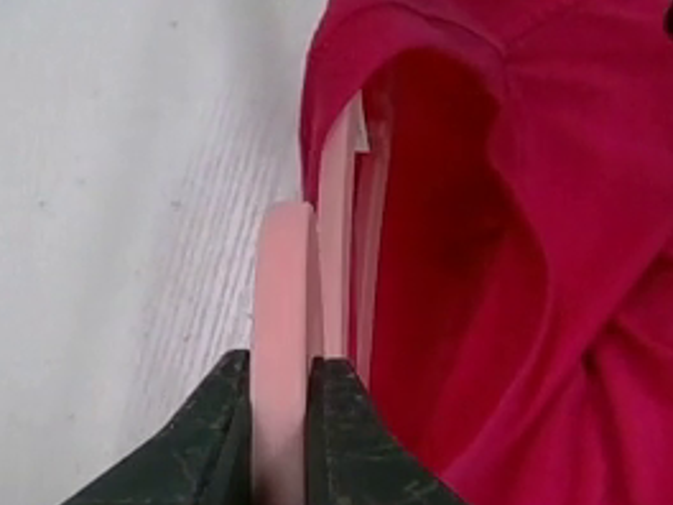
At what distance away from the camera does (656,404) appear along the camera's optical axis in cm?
37.6

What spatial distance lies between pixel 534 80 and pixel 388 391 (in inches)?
5.25

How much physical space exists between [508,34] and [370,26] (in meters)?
0.115

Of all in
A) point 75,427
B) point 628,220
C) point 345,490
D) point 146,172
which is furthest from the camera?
point 146,172

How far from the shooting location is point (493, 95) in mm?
361

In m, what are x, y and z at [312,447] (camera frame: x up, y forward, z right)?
(-0.021, 0.107, -0.003)

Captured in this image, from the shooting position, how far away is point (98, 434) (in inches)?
16.01

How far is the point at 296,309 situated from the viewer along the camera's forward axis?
0.438 ft

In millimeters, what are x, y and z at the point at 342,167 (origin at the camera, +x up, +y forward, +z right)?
(23, 269, 2)

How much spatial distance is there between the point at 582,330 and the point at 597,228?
0.040 meters

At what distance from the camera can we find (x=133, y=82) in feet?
1.484

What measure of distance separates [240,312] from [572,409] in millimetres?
140

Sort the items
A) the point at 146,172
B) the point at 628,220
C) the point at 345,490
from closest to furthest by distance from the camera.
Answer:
the point at 345,490
the point at 628,220
the point at 146,172

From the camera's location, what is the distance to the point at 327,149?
0.271 m

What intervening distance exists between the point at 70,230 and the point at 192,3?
0.120 meters

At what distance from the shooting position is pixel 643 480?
36.5 centimetres

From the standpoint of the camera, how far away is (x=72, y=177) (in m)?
0.441

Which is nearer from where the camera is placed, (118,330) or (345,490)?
(345,490)

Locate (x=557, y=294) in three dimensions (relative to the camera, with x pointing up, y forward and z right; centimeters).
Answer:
(-1.6, 37.1, 8.2)

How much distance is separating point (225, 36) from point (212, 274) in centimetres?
11.2

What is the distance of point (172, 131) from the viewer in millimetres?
444

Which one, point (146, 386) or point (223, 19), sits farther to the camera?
point (223, 19)

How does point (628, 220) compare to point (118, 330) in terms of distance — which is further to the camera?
point (118, 330)
